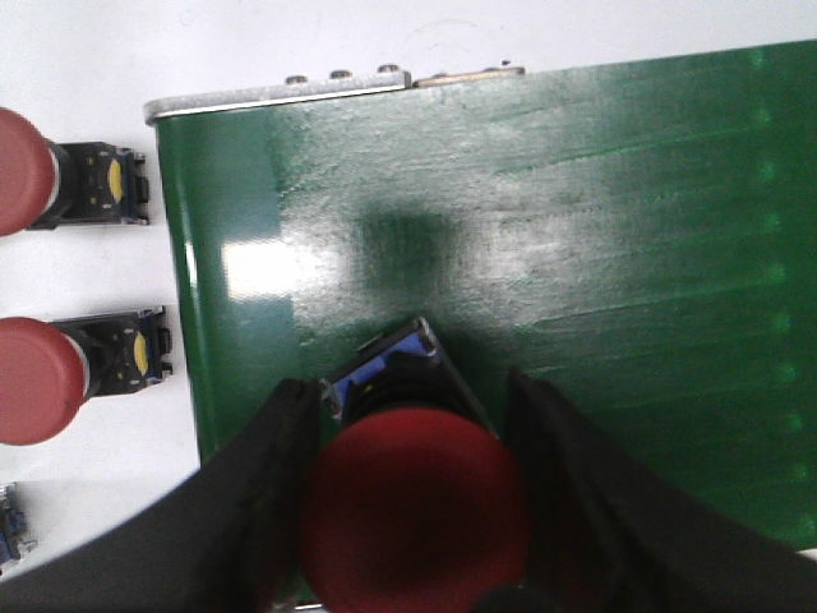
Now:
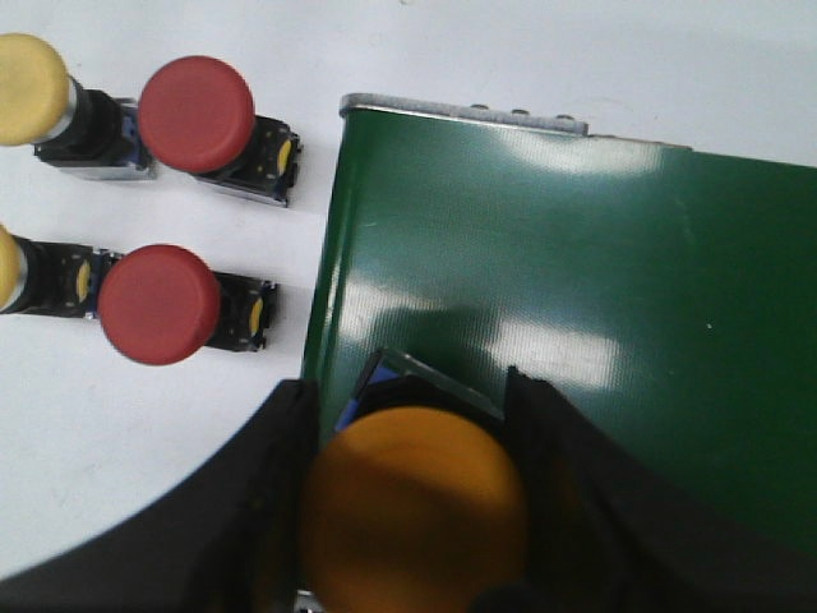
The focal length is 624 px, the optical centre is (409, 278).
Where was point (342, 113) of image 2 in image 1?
[149, 123]
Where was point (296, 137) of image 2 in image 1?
[128, 151]
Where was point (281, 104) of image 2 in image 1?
[107, 116]
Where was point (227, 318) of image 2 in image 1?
[107, 367]
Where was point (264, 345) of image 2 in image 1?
[171, 370]
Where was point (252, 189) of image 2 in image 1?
[95, 222]
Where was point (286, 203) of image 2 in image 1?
[147, 221]
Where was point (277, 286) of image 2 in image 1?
[165, 308]
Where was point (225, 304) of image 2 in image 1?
[96, 356]
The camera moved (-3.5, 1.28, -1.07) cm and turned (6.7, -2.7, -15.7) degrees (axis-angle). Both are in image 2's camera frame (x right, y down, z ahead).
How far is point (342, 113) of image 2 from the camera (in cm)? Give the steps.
In image 1: (149, 123)
Lens distortion: small
With the camera's turn undone = (149, 123) rotated by (-6.7, 2.7, 15.7) degrees = (228, 142)
Shift in x = 228 - 342 = -114 px
Pixels from centre = 228 - 409 = -181 px
Depth = (focal length * move right - pixels from centre * move ahead) / shift = (624 * (-3.5) - (-181) * (-1.07)) / (-114) = (-2184 - 193.67) / (-114) = -2377.67 / (-114) = 20.9 cm
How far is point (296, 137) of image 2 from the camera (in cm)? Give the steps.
In image 1: (128, 151)
Lens distortion: small
With the camera's turn undone = (128, 151) rotated by (-6.7, 2.7, 15.7) degrees = (201, 162)
Shift in x = 201 - 296 = -95 px
Pixels from centre = 201 - 409 = -208 px
Depth = (focal length * move right - pixels from centre * move ahead) / shift = (624 * (-3.5) - (-208) * (-1.07)) / (-95) = (-2184 - 222.56) / (-95) = -2406.56 / (-95) = 25.3 cm
